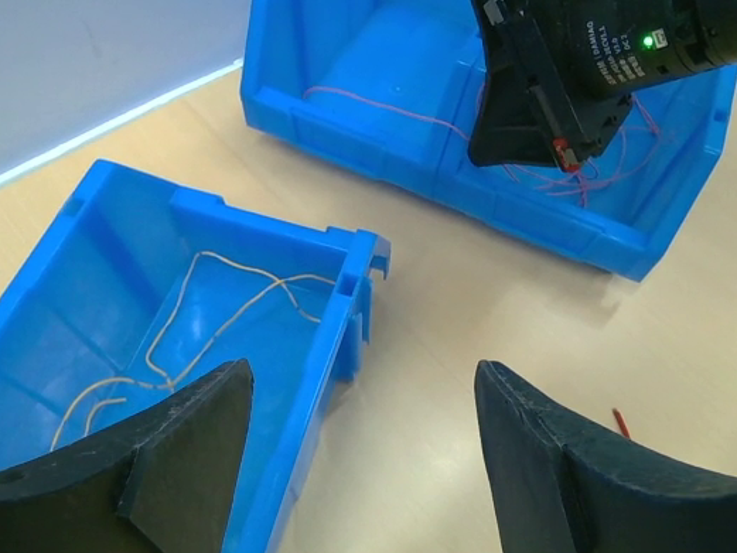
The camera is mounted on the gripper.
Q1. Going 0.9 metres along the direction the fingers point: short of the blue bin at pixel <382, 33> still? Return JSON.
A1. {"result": false}

